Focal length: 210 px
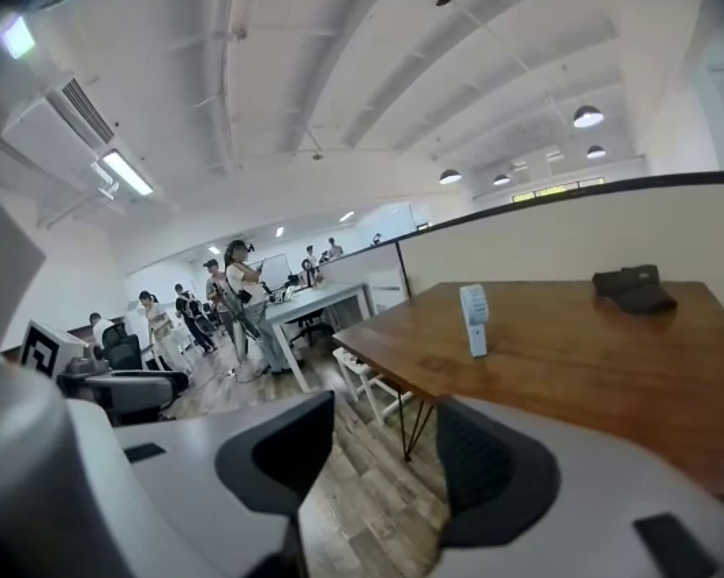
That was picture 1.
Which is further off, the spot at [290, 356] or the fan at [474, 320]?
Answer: The spot at [290, 356], by depth.
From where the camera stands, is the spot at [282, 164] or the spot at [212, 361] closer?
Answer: The spot at [212, 361] is closer.
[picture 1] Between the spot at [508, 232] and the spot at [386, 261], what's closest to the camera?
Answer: Closer: the spot at [508, 232]
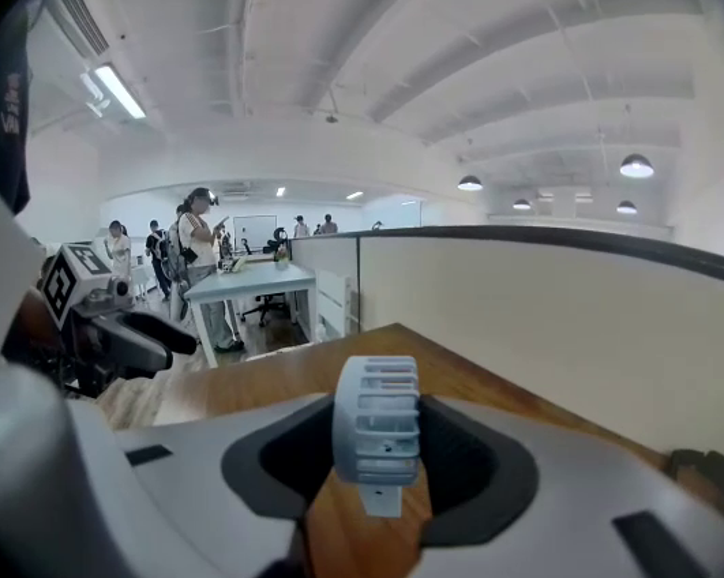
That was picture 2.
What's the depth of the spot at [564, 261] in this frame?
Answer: 0.7 feet.
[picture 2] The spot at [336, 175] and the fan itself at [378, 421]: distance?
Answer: approx 14.6 feet
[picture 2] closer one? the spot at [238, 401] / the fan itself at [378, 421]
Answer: the fan itself at [378, 421]
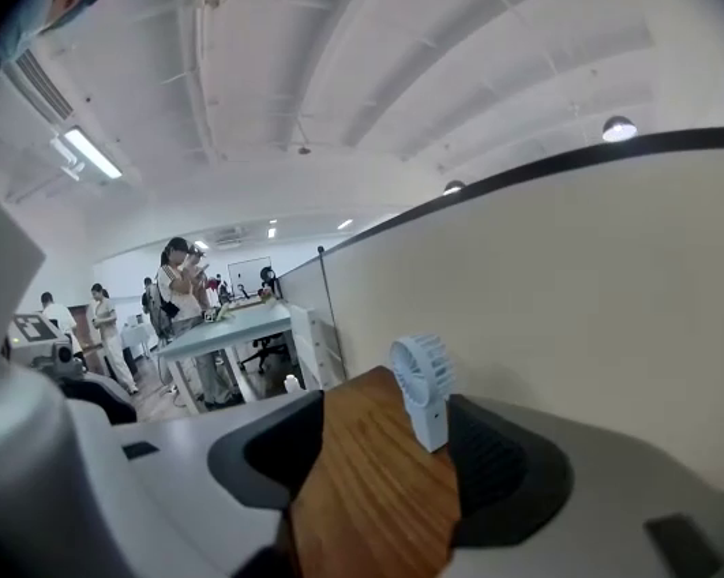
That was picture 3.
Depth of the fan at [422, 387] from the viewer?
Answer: Approximately 0.5 feet.
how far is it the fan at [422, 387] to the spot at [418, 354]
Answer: Roughly 0.1 feet.
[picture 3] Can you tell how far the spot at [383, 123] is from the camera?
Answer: It's 10.6 feet away.
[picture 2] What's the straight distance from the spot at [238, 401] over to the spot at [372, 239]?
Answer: ~2.0 feet
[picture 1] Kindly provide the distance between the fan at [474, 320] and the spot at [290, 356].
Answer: It comes to 4.6 feet.
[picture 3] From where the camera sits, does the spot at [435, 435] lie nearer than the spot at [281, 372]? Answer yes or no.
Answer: Yes.
